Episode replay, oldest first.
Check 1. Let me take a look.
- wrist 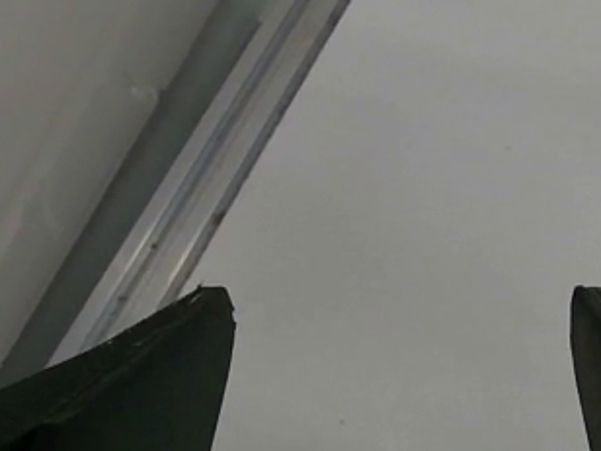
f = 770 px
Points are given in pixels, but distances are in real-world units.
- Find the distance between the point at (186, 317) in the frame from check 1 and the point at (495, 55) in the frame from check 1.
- The real-world distance between the point at (186, 317) in the frame from check 1 and the point at (495, 55) in the frame from check 1 is approximately 26.4 cm.
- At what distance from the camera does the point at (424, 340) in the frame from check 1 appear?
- The z-distance from the camera to the point at (424, 340) in the frame from check 1 is 30.5 cm.
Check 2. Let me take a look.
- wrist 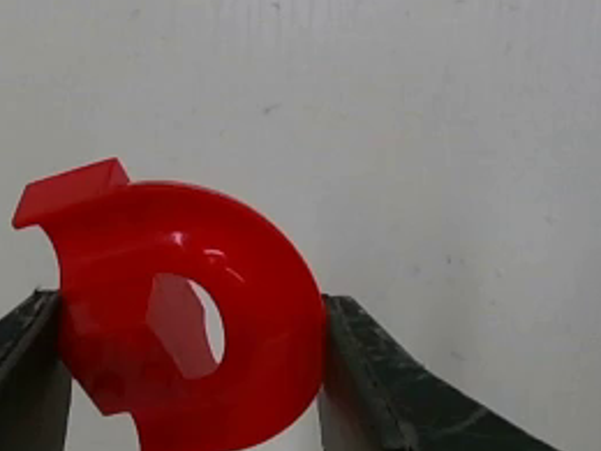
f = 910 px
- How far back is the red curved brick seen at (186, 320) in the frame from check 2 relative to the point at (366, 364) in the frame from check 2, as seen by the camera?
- Relative to the point at (366, 364) in the frame from check 2, the red curved brick seen at (186, 320) in the frame from check 2 is further back by 2.7 cm.
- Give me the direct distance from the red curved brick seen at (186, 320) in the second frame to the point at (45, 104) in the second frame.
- Measured in 3D, the distance from the red curved brick seen at (186, 320) in the second frame to the point at (45, 104) in the second frame is 16.5 cm.
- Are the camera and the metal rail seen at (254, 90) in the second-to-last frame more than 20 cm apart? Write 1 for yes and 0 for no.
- 1
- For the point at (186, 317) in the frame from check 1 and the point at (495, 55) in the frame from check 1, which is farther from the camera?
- As for the point at (186, 317) in the frame from check 1 and the point at (495, 55) in the frame from check 1, the farther away is the point at (495, 55) in the frame from check 1.
